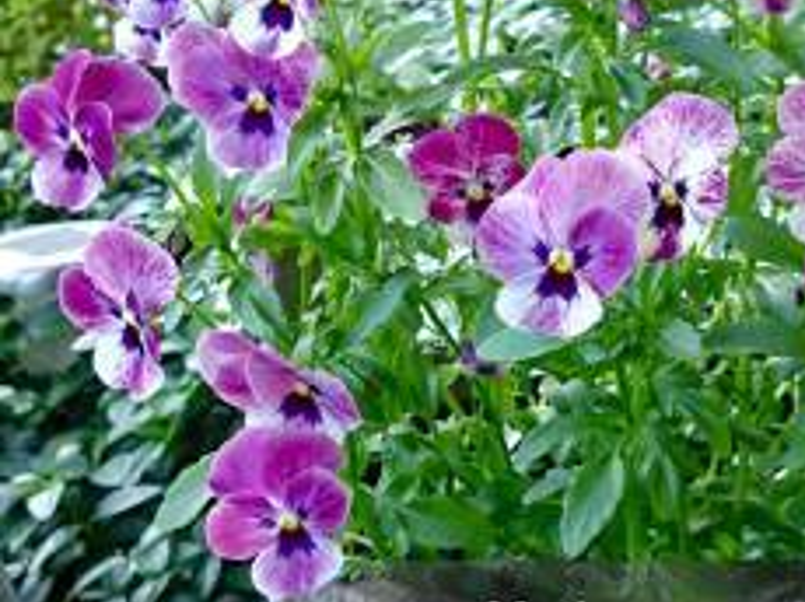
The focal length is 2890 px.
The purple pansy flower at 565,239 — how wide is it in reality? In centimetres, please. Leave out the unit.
6.1
